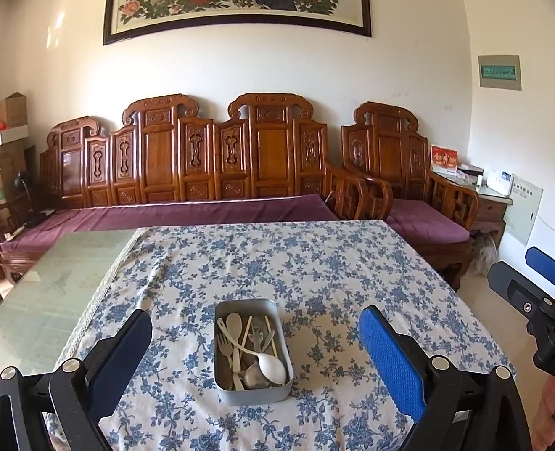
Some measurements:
the blue-flowered cloth @ (298,271) z-depth: 696 millimeters.
estimated 3D distance, the table @ (46,300) to the blue-flowered cloth @ (298,271): 733 millimeters.
depth to the table @ (46,300): 480 millimeters.
